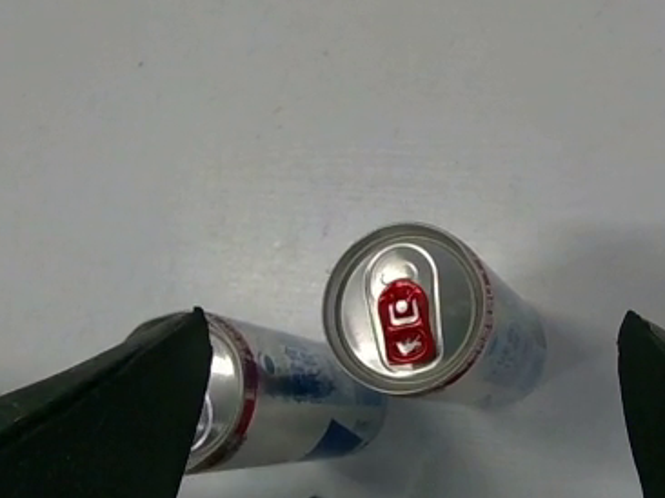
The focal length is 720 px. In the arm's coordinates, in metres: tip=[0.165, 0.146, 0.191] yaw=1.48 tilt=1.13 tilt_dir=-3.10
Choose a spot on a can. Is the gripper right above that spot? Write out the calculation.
Can: at (424, 322)
Where the gripper would land: (480, 361)
Gap right in the picture ≈ -0.015 m
Gap up in the picture ≈ 0.012 m
Picture right, in the arm's axes = (cos(yaw), sin(yaw)) = (cos(1.48), sin(1.48)) = (0.091, 0.996)
Picture up, in the arm's axes = (-sin(yaw), cos(yaw)) = (-0.996, 0.091)
Move = gap right × picture right + gap up × picture up = -0.015 × (0.091, 0.996) + 0.012 × (-0.996, 0.091) = (-0.013, -0.014) m
Goal = tip + move = (0.165, 0.146) + (-0.013, -0.014) = (0.152, 0.132) m
Distance to move = √((-0.013)² + (-0.014)²) = 0.019 m
Lined up (within 0.02 m)? 0.019 < 0.02, so yes
